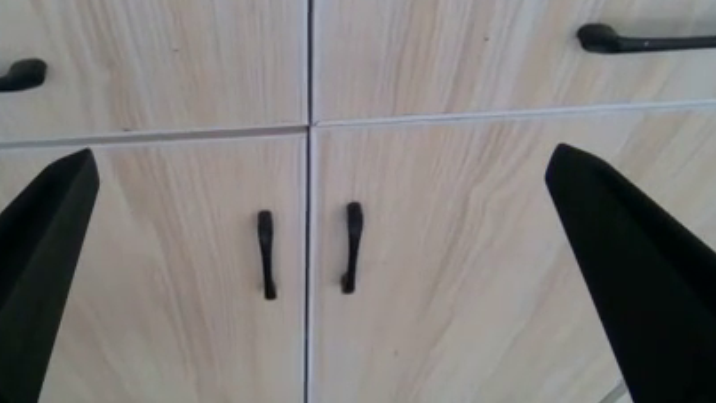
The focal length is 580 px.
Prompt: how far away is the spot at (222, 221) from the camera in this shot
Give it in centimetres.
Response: Depth: 49.0 centimetres.

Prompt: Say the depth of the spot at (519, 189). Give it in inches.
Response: I'd say 20.4 inches.

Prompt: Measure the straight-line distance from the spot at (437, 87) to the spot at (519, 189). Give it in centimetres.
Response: 15.4 centimetres or so.

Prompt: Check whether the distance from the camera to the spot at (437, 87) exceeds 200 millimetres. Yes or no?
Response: yes

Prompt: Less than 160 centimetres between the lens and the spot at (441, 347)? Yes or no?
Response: yes

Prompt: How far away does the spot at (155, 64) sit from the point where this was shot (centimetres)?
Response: 34.8 centimetres.

